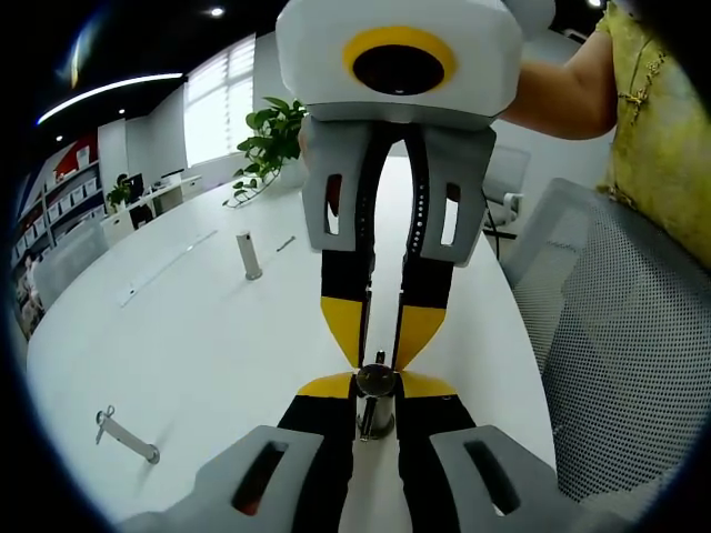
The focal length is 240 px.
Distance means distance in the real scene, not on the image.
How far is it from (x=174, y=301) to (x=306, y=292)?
0.200 m

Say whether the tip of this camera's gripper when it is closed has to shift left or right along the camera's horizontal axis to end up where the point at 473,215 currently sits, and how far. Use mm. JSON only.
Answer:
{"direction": "right", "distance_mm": 39}

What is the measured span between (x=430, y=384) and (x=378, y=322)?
0.132m

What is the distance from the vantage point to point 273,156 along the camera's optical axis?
634 millimetres

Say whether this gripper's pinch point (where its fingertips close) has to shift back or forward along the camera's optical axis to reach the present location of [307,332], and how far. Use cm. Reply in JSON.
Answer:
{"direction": "forward", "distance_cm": 9.5}

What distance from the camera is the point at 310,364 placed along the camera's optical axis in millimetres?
179

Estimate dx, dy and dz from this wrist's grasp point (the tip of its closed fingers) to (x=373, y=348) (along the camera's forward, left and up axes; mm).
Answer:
(81, 3, -9)

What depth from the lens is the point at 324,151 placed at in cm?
8.9

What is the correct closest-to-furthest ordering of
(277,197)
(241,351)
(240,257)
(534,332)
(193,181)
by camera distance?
(241,351) → (534,332) → (240,257) → (277,197) → (193,181)

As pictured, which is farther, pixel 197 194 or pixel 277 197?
pixel 197 194

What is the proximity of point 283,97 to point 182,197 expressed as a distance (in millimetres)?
1705

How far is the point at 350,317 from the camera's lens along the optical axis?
0.371ft

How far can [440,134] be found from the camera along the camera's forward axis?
81 mm

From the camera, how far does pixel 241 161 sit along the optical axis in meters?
2.500

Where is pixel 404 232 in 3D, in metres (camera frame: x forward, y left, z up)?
(0.404, -0.056, 0.066)

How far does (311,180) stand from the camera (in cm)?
9.5

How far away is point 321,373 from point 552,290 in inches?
10.39

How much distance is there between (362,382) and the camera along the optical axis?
105 mm

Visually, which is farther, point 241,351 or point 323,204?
point 241,351

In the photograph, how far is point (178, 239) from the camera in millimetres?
427

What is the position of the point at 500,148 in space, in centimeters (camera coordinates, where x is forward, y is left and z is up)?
(146.3, -100.0, 96.1)

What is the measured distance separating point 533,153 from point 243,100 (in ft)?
11.176

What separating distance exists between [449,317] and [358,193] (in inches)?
6.89

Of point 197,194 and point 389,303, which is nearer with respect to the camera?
point 389,303

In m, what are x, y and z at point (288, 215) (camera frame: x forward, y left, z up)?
(0.497, 0.192, 0.124)

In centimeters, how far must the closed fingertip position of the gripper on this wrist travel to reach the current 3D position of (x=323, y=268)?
6.6

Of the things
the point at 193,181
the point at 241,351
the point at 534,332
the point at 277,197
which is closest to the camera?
the point at 241,351
